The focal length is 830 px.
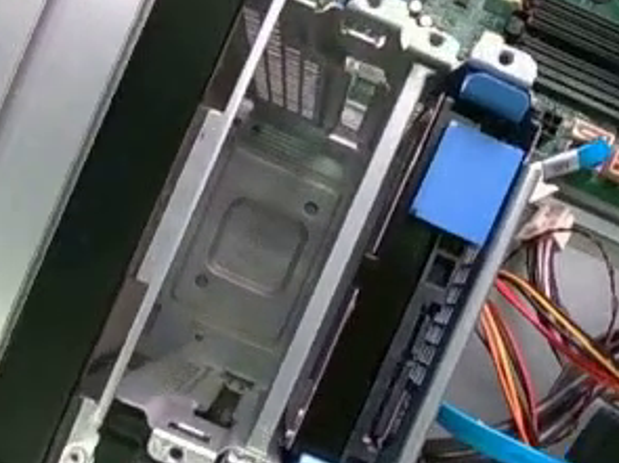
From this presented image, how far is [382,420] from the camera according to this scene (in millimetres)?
210

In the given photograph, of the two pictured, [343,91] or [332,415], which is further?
[343,91]

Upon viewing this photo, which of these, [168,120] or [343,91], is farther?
[343,91]

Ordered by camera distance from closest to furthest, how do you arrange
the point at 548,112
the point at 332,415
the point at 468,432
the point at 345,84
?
the point at 332,415 → the point at 468,432 → the point at 345,84 → the point at 548,112

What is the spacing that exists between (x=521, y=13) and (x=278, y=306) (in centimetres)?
15.9

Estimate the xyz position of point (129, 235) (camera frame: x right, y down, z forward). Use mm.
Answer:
(-42, 1, 192)

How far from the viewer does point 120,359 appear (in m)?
0.196

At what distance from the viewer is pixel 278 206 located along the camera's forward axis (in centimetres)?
36.4

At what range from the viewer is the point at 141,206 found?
0.193 meters

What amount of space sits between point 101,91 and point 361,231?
0.197 meters

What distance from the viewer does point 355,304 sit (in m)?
0.212

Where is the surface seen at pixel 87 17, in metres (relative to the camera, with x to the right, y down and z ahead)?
(-0.098, -0.094, 0.374)

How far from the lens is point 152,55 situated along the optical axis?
19.5cm

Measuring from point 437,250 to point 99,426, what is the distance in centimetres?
9.5

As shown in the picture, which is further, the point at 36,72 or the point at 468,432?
the point at 36,72

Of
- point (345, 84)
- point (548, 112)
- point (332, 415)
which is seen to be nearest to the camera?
point (332, 415)

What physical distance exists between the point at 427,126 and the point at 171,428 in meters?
0.102

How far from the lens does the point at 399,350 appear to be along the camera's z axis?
0.693 feet

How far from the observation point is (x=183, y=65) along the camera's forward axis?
0.195 meters

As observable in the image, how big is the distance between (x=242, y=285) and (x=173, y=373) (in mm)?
82

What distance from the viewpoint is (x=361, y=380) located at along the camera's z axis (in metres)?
0.210

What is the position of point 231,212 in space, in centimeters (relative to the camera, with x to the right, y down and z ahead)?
(-3.4, -0.8, 36.4)
